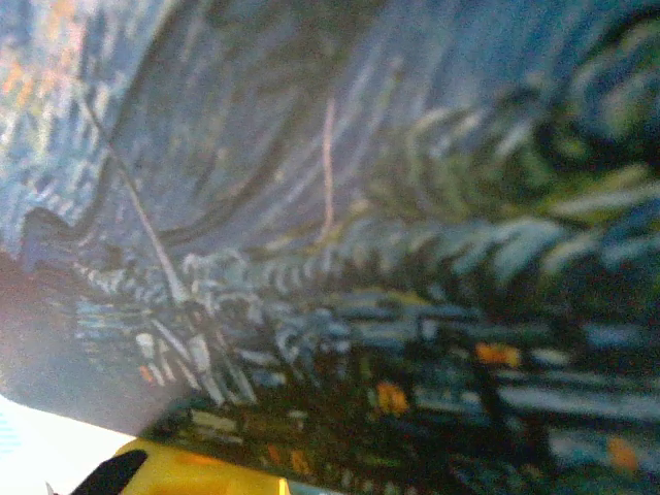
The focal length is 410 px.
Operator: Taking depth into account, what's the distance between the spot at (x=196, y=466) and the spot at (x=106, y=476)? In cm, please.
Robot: 1.2 centimetres
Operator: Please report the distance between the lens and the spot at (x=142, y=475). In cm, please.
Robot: 5.7 centimetres
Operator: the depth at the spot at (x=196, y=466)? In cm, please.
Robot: 5.8 centimetres
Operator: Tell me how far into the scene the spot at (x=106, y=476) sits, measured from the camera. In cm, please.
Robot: 5.6 centimetres
